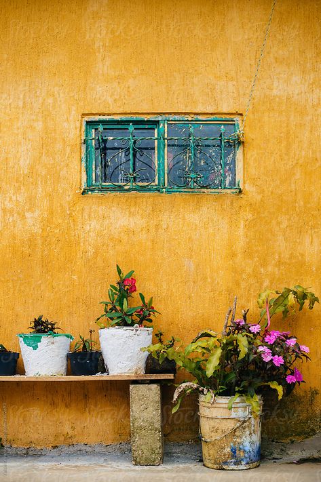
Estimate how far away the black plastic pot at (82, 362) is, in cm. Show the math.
Opposite edges: (67, 357), (101, 357)
Real size ~ 24.4 cm
Size in pixels = 101 - 67 = 34 px
Focal length ~ 640 px
Distance from the camera = focal length * real size / size in pixels = 640 * 24.4 / 34 = 459.3 cm
